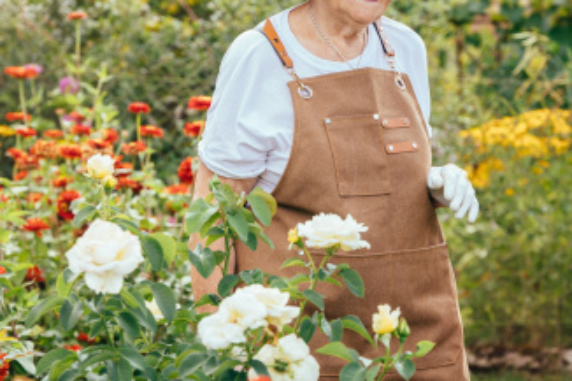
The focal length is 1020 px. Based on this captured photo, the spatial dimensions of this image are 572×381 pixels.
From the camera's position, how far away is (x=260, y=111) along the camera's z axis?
6.64 feet

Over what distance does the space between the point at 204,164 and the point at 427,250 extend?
0.48m

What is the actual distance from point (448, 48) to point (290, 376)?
560 cm

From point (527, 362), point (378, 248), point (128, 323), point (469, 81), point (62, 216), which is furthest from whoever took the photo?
point (469, 81)

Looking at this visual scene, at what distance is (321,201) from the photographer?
200cm

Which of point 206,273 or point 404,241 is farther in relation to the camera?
point 404,241

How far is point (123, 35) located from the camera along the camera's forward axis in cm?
525

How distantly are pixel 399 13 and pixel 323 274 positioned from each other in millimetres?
3965

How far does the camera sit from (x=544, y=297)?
175 inches

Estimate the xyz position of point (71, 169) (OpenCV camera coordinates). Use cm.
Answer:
(-67, -7, 320)

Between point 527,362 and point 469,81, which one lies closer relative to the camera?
point 527,362

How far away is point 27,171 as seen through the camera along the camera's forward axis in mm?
3697

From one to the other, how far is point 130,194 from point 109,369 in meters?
1.37

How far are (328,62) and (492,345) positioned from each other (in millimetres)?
2817

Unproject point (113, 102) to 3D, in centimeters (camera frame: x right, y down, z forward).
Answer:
(-85, -43, 502)

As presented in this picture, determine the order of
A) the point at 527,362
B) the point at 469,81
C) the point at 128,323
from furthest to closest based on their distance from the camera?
the point at 469,81, the point at 527,362, the point at 128,323

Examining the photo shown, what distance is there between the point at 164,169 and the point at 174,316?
3382mm

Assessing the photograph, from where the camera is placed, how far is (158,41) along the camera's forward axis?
206 inches

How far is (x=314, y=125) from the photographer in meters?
2.02

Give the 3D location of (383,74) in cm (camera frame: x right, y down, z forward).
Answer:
(20, -24, 211)

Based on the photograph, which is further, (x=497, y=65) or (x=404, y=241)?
(x=497, y=65)

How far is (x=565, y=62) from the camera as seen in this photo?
18.2ft

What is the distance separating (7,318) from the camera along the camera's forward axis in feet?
6.91
